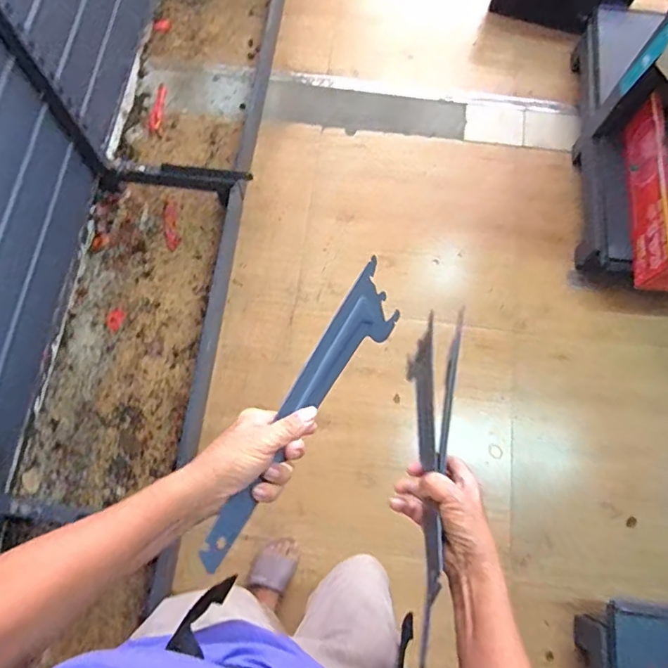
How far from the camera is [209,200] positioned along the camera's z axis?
137.4 centimetres

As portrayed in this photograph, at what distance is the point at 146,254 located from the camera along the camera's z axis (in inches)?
53.52

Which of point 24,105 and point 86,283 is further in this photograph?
point 86,283

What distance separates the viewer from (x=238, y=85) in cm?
148.6

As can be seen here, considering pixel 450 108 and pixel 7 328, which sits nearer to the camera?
pixel 7 328

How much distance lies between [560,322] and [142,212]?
1.146 metres

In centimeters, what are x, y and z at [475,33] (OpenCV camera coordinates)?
(42.9, -90.9, 153.8)

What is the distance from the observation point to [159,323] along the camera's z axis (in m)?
1.317

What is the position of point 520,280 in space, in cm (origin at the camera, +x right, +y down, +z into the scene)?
(48.6, -13.8, 132.4)

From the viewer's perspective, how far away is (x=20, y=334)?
1.081 metres

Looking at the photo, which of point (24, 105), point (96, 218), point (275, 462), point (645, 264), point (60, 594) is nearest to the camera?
point (60, 594)

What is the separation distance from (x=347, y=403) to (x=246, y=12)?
1.213 m

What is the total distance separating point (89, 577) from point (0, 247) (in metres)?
0.878

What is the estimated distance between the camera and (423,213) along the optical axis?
138.8 cm

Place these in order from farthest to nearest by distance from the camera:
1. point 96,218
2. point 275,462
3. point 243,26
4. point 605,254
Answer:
point 243,26 → point 96,218 → point 605,254 → point 275,462

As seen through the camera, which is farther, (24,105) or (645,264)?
(645,264)

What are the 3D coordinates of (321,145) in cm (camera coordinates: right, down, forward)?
(-3.5, -54.1, 145.8)

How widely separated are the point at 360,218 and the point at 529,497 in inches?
32.55

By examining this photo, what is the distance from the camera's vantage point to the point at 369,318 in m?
0.570

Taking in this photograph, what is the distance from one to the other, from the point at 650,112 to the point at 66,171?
4.449ft

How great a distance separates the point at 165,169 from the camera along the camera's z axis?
4.299 feet

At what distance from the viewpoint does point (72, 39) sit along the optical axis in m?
1.127

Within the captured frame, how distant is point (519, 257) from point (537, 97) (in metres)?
0.490
